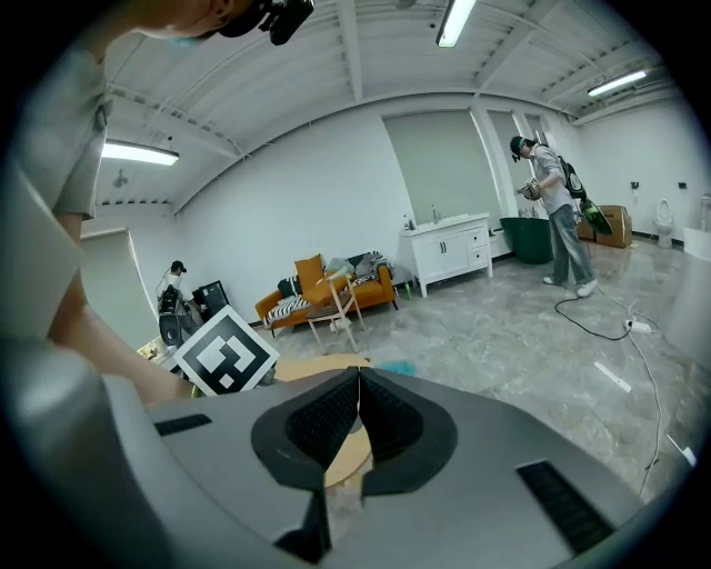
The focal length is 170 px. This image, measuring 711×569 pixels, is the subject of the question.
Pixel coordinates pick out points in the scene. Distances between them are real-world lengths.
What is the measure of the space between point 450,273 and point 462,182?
1428mm

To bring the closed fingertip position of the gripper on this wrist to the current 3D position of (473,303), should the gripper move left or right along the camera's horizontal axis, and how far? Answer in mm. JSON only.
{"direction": "right", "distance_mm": 1131}

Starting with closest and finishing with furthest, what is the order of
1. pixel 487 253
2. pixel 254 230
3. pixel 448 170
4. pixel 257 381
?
pixel 257 381, pixel 487 253, pixel 448 170, pixel 254 230

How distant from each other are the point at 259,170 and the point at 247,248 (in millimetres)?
1222

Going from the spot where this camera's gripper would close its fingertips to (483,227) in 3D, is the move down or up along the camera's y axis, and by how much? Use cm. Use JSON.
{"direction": "up", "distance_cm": 74.4}

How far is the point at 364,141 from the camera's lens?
185.2 cm

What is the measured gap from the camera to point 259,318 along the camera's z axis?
105.42 inches

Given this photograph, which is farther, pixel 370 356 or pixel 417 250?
pixel 417 250

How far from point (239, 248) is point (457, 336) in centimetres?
310.6

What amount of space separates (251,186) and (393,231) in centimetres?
225.7

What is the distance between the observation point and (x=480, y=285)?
172.9 cm

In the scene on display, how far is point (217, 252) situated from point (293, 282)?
158.4 centimetres

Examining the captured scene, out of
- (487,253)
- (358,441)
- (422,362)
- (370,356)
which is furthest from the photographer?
(487,253)

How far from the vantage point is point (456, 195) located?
2.03m

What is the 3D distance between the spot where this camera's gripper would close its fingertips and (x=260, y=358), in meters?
0.07

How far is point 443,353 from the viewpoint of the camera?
3.393 feet

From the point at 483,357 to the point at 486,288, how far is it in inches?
41.87

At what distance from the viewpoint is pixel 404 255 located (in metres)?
2.26

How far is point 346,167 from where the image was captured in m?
1.97

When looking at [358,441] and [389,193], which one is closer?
[358,441]

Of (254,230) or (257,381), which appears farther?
(254,230)

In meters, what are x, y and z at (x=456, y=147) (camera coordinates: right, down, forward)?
(1.432, -2.045, 1.835)

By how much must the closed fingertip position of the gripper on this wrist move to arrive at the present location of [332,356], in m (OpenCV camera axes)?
(-0.104, 0.247, 0.571)

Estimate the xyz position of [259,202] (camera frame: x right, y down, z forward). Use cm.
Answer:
(-149.3, -124.8, 214.5)

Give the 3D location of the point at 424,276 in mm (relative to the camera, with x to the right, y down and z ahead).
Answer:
(769, -113, 1869)

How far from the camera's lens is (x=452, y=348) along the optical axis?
1.05 m

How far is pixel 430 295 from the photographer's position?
193.6cm
